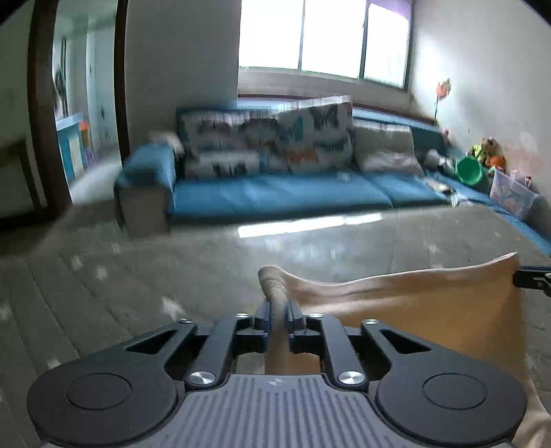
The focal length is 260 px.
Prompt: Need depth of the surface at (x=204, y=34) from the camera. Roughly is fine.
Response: I'd say 4 ft.

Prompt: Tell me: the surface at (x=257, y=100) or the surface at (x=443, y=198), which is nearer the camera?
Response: The surface at (x=443, y=198) is nearer.

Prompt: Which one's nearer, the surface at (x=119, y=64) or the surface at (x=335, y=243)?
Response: The surface at (x=335, y=243) is the nearer one.

